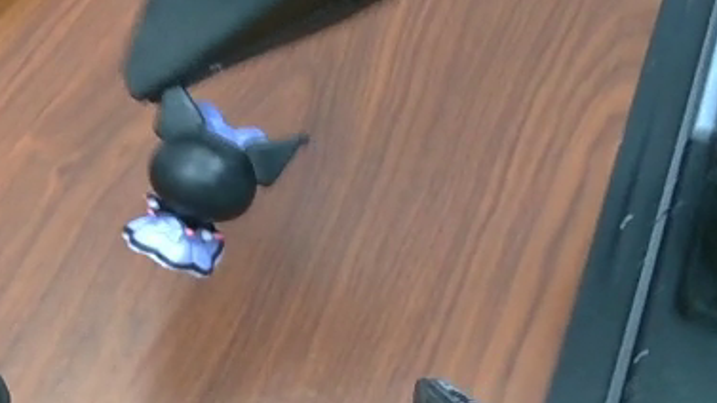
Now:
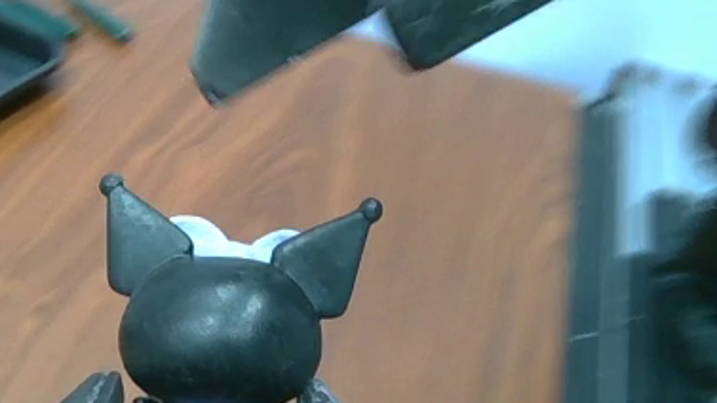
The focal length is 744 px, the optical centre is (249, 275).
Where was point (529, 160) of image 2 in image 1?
[607, 15]
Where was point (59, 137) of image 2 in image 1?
out of view
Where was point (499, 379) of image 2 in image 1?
[519, 265]
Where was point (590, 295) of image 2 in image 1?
[640, 178]
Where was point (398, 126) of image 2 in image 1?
out of view
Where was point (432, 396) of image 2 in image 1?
[446, 279]
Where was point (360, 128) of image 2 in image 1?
out of view
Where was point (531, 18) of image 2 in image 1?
out of view
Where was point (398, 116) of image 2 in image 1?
out of view
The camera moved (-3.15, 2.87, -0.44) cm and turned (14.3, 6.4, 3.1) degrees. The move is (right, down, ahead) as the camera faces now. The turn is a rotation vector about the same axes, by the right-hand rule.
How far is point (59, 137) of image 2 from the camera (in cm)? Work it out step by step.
Match in image 1: out of view, so can't triangulate
Depth ≈ 47.4 cm
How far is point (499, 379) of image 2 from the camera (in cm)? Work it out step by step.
Match in image 1: (519, 265)
Lens distortion: small
Corrected for the turn = (519, 265) rotated by (-14.3, -6.4, -3.1) degrees = (438, 439)
Shift in x = 438 - 499 = -61 px
Pixels from centre = 438 - 249 = 189 px
Depth = (focal length × move right - pixels from centre × move ahead) / shift = (744 × (-3.15) - 189 × (-0.44)) / (-61) = (-2343.6 - (-83.16)) / (-61) = -2260.44 / (-61) = 37.1 cm
